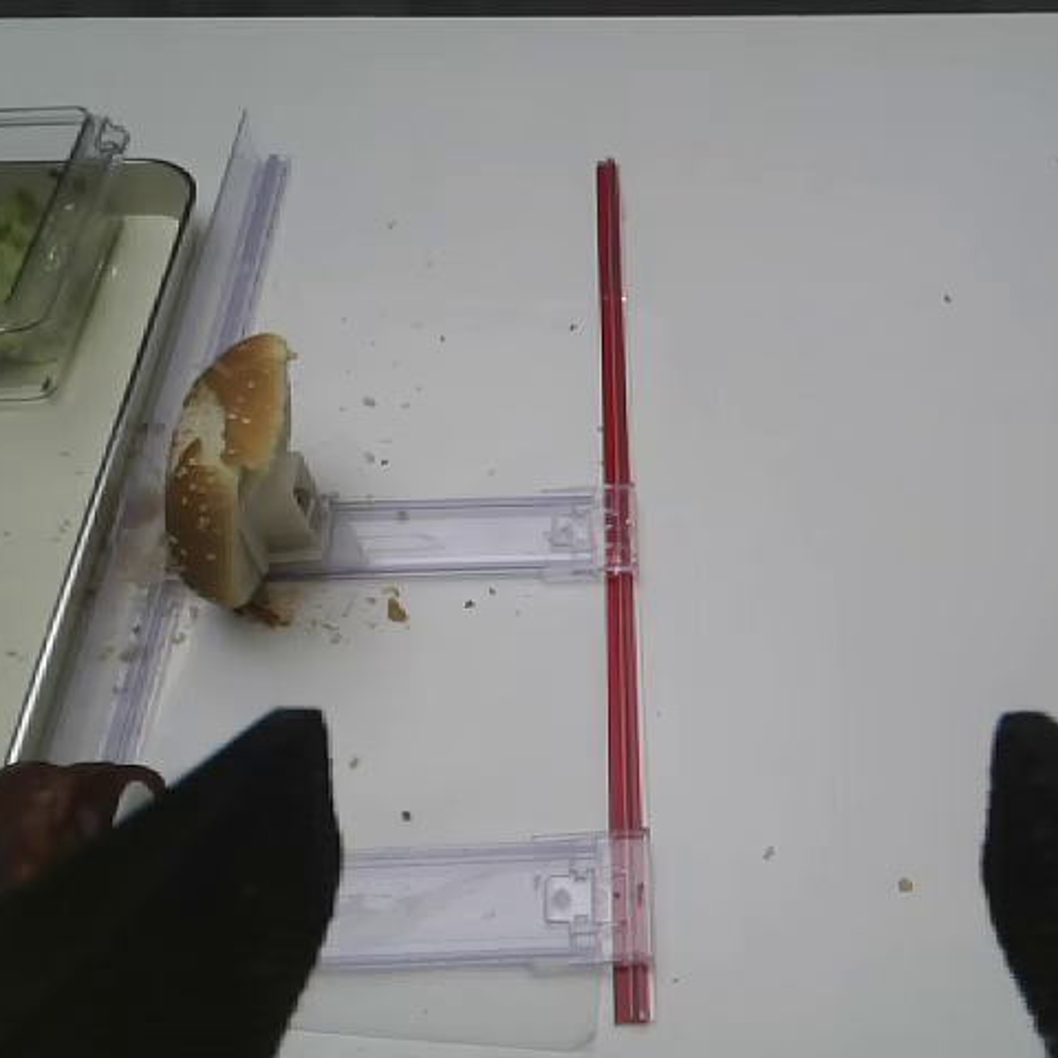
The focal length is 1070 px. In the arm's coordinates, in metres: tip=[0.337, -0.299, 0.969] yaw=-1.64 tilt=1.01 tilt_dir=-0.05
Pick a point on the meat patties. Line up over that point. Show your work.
Meat patties: pixel (29, 818)
Where the gripper would land: below the image
Error right in the image ≈ -0.163 m
Error up in the image ≈ 0.053 m
Image right, in the arm's axes = (cos(yaw), sin(yaw)) = (cos(-1.64), sin(-1.64)) = (-0.069, -0.998)
Image up, in the arm's axes = (-sin(yaw), cos(yaw)) = (0.998, -0.069)
Move = error right × image right + error up × image up = -0.163 × (-0.069, -0.998) + 0.053 × (0.998, -0.069) = (0.064, 0.159) m
Target = tip + move = (0.337, -0.299) + (0.064, 0.159) = (0.401, -0.140) m
Length of the move = √(0.064² + 0.159²) = 0.171 m
Lined up before moving (within 0.02 m)? 0.171 ≥ 0.02, so no
